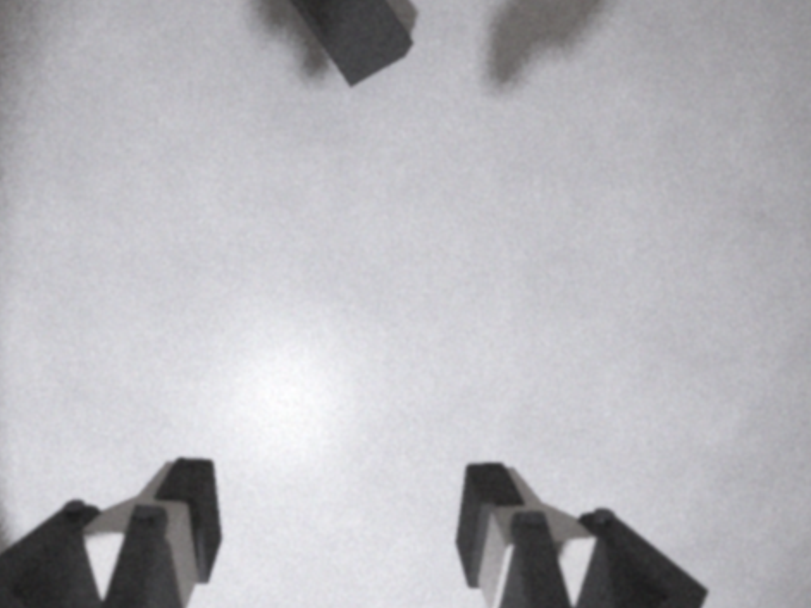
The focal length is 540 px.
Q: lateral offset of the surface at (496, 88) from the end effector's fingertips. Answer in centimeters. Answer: right 8.2 centimeters
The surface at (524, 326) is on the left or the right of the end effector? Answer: right
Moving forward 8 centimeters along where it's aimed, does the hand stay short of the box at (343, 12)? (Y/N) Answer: Y
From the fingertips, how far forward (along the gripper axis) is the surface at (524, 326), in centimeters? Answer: roughly 18.6 centimeters
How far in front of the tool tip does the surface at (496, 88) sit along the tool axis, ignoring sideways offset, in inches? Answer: roughly 7.2 inches
